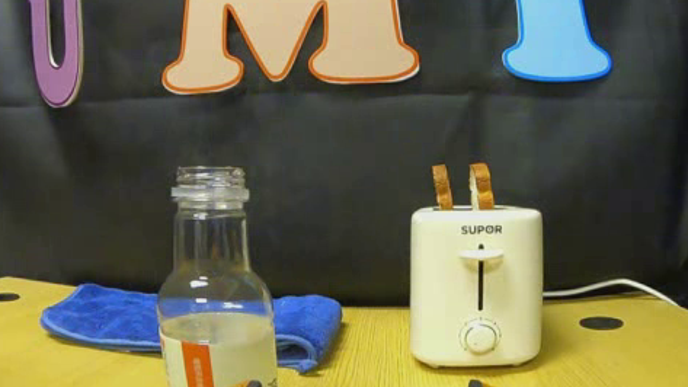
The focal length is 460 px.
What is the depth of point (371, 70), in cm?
62.5
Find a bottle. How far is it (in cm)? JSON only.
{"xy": [217, 298], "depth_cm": 20.4}
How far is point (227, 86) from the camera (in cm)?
64.5
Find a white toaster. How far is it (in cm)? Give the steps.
Pixel: (474, 248)
Edge pixels: (410, 285), (541, 285)
Size in pixels = 541 - 410 = 131 px
Real size ~ 11.8 cm
Distance from the camera = focal length * real size / size in pixels = 460 * 11.8 / 131 = 41.4 cm
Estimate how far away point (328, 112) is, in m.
0.64
